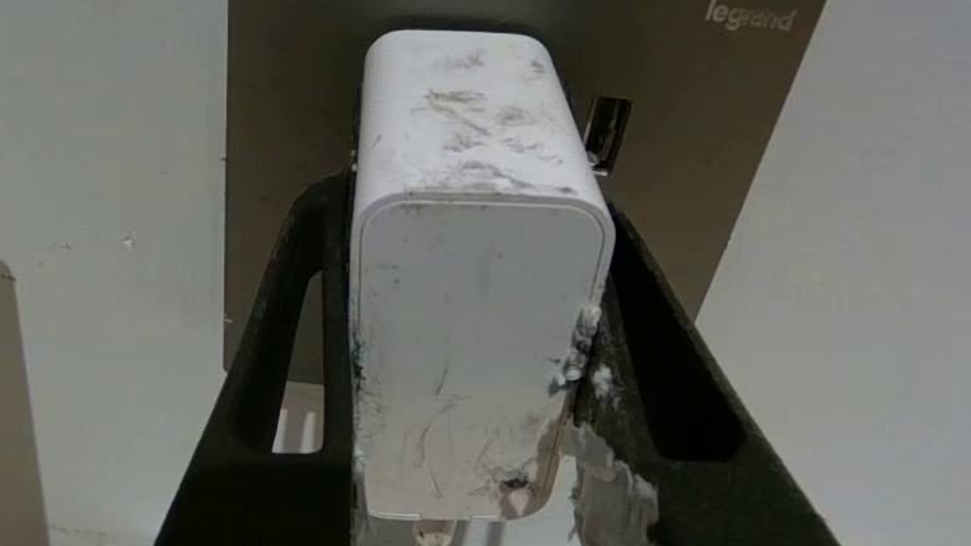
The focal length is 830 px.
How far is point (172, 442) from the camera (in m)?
0.190
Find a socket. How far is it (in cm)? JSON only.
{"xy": [700, 144], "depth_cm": 13.7}
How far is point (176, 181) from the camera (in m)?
0.154
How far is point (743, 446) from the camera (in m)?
0.081
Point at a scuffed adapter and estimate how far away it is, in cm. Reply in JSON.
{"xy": [477, 283], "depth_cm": 10.0}
